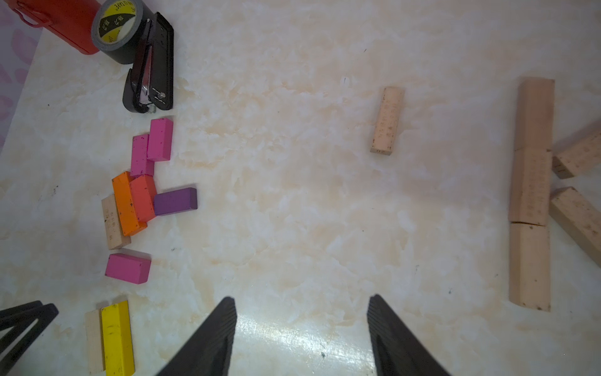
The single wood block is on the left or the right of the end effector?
right
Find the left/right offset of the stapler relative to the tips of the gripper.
left by 232 millimeters
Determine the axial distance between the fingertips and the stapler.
309 millimeters
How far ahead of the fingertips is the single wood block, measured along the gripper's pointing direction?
204 millimeters
